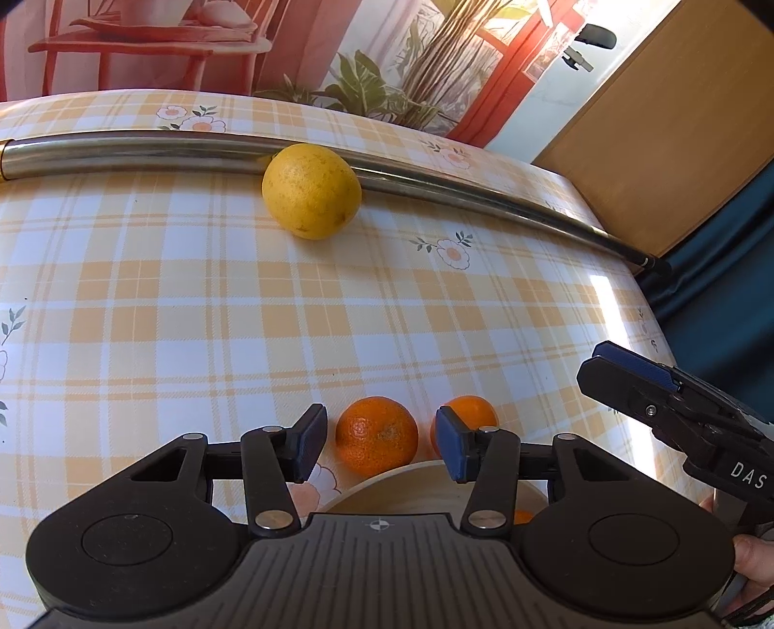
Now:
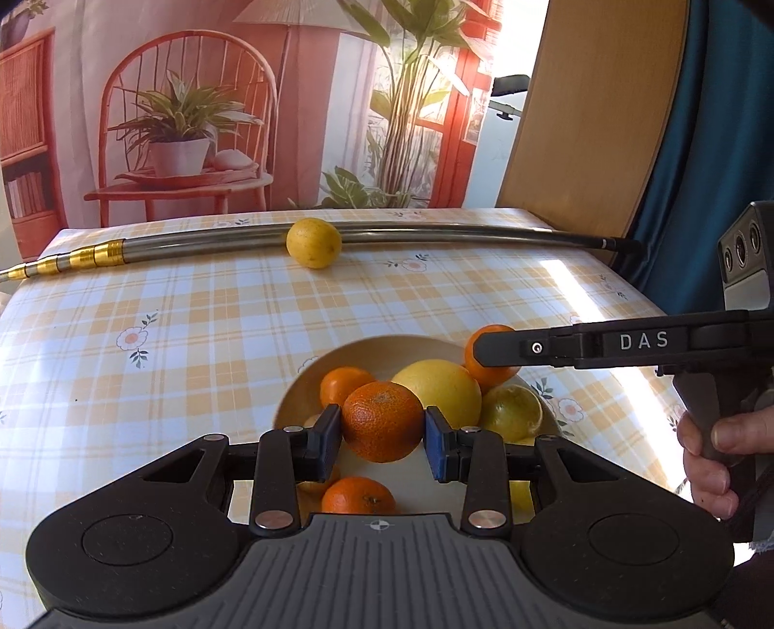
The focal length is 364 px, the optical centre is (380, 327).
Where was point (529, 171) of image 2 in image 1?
[591, 141]
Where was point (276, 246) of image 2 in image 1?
[246, 173]
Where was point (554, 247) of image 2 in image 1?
[602, 255]
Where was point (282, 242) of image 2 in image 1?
[257, 171]
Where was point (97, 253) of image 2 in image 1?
out of view
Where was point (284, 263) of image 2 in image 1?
[252, 211]
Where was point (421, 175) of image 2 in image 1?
[459, 92]
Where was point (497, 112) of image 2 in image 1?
[563, 55]
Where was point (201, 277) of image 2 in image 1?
[107, 225]
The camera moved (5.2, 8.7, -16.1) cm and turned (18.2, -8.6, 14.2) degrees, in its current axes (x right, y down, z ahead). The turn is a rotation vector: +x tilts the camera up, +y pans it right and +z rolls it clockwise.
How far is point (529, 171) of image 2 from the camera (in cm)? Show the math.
In image 1: (591, 141)
Lens distortion: too large to triangulate
Depth by eye ≈ 70.5 cm
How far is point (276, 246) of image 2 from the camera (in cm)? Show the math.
In image 1: (246, 173)
Lens distortion: too large to triangulate
Depth by eye ≈ 41.1 cm
